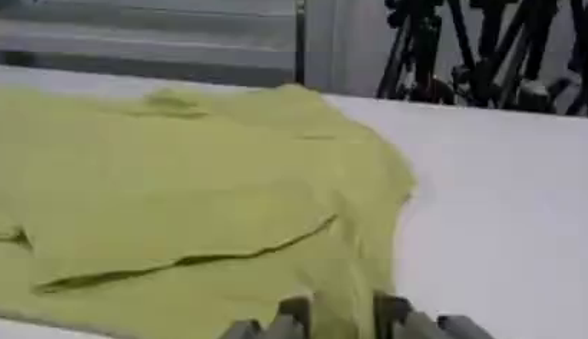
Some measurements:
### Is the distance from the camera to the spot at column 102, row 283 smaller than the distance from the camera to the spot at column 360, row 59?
yes

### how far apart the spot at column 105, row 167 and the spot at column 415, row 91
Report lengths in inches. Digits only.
31.2

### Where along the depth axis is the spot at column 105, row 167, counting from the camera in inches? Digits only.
14.4

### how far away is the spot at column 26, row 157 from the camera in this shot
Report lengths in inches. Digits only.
15.0

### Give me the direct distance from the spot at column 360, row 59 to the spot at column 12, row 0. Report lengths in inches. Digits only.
40.2

